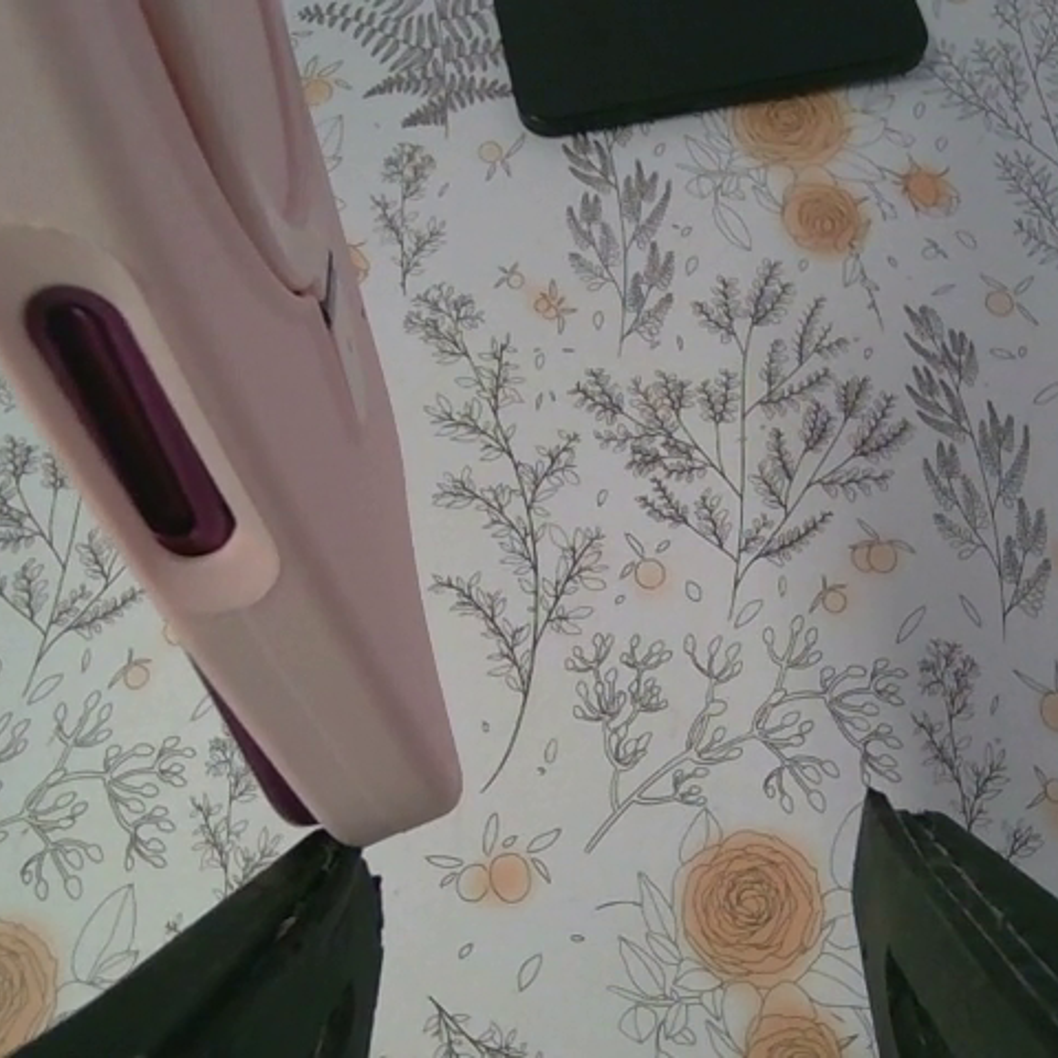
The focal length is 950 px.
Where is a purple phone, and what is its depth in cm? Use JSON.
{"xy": [717, 49], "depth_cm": 33.1}
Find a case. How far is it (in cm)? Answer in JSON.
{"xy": [234, 508], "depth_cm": 6.2}
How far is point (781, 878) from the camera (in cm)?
25.7
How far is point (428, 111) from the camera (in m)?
0.330
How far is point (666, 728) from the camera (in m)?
0.268
